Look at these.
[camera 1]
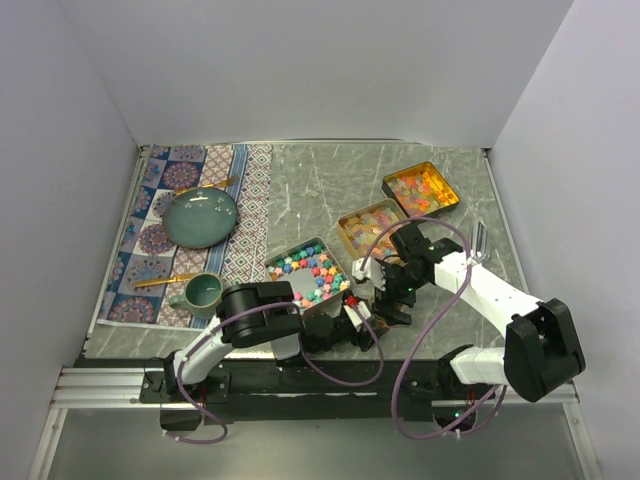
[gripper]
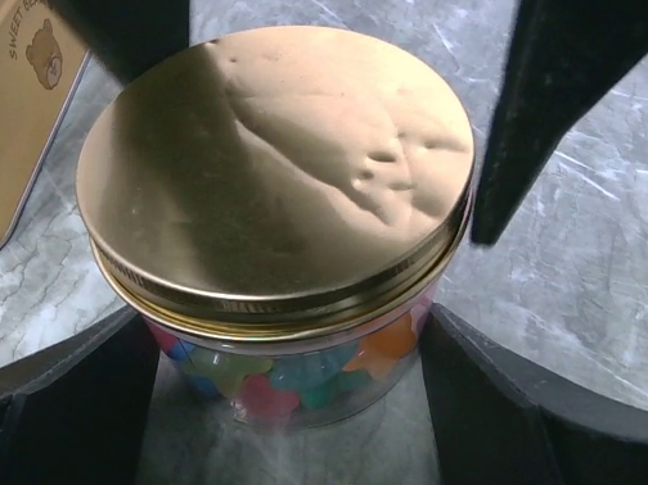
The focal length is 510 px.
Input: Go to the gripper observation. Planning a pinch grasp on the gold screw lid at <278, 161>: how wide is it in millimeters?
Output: 75 millimetres
